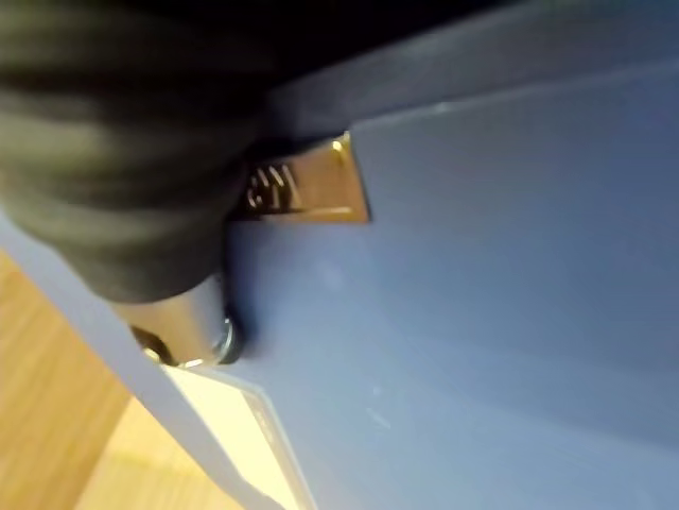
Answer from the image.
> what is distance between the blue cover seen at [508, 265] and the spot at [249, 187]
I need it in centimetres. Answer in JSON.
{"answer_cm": 5.7}
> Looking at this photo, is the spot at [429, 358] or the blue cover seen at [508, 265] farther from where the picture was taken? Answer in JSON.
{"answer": "spot at [429, 358]"}
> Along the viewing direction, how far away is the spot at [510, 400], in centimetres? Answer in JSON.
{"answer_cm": 7.4}
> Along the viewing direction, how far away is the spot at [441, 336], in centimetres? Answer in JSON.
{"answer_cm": 7.3}
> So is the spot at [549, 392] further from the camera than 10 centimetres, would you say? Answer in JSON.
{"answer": false}
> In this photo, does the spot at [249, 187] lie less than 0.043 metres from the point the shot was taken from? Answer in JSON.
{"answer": false}
